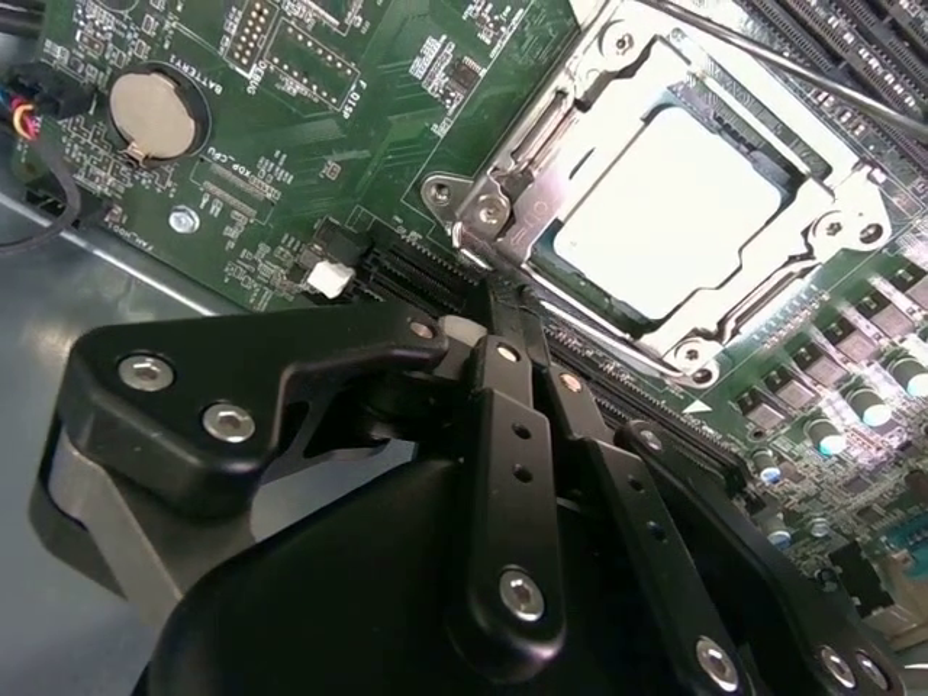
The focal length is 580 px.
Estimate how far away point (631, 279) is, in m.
0.147
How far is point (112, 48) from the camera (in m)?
0.132
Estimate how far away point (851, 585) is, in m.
0.200
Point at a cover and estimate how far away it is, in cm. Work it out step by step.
Pixel: (682, 189)
Opposite edges: (609, 294), (730, 145)
Size in pixels = √((730 - 609)² + (294 - 145)²) = 192 px
Actual size ≈ 4.4 cm
Distance = focal length × actual size / size in pixels = 580 × 4.4 / 192 = 13.3 cm
